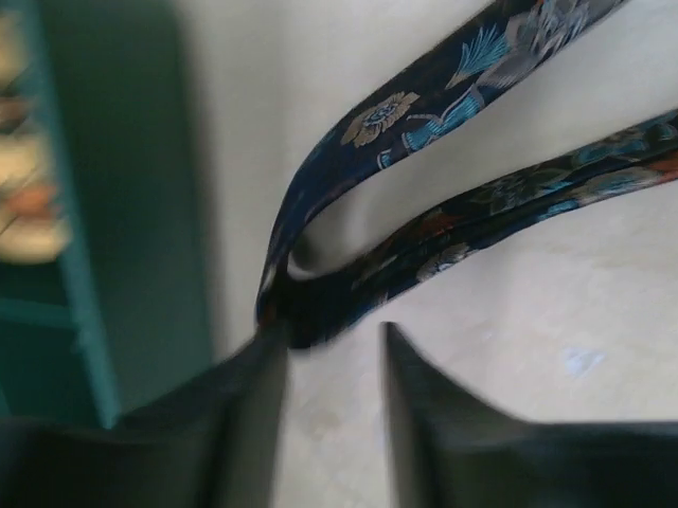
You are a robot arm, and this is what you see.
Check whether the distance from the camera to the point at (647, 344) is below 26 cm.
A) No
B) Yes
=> B
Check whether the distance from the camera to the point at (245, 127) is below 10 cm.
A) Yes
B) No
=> B
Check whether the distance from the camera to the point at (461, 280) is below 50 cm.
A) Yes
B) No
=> A
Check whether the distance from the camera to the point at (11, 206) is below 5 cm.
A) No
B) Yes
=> A
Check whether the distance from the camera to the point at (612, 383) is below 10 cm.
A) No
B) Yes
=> A
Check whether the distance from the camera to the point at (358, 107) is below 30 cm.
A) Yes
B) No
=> A
